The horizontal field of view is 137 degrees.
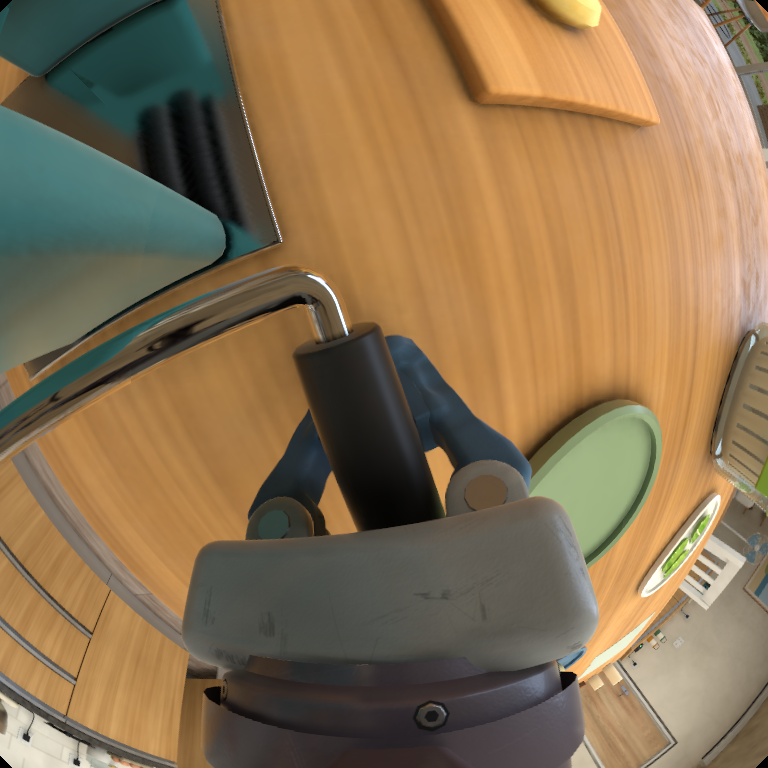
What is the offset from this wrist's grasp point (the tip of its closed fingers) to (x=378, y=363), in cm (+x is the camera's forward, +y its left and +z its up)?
(-6.6, -0.2, -0.4)

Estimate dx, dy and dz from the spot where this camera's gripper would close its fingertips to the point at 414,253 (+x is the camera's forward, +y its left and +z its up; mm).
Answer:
(11, -16, 49)

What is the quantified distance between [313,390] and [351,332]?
0.013 meters

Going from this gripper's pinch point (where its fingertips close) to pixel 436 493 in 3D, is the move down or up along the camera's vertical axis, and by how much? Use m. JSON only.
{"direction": "down", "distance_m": 0.034}

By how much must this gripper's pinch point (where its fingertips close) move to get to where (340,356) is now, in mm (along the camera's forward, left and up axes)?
(-70, 4, -4)

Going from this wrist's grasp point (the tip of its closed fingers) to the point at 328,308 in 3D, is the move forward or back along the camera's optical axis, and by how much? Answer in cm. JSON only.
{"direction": "back", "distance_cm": 6.8}

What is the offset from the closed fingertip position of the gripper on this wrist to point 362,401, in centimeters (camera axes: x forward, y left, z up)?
(-6.7, 0.1, -1.1)

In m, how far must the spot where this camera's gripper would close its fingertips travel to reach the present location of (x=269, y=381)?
0.052

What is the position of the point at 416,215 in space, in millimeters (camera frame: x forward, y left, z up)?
(128, -14, 74)

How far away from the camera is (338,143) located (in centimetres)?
11.1

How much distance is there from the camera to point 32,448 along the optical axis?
74.7cm

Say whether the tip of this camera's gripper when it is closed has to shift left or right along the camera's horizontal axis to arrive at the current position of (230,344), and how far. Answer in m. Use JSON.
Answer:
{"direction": "left", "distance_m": 0.065}

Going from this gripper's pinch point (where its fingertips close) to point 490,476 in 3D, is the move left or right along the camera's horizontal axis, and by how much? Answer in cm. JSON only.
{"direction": "right", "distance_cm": 2.6}

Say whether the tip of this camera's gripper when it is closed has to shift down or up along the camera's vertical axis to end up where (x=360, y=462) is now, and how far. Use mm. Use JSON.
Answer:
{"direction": "down", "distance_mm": 23}

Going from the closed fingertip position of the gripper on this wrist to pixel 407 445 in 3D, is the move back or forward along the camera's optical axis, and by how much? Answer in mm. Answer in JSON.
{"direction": "back", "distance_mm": 60}

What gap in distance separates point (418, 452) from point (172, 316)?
0.053 meters

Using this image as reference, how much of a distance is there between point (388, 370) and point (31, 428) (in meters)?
0.065

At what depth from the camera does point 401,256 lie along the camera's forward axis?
0.133 m

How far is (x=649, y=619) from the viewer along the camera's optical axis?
64.5cm

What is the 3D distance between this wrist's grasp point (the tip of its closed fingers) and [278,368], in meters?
0.047
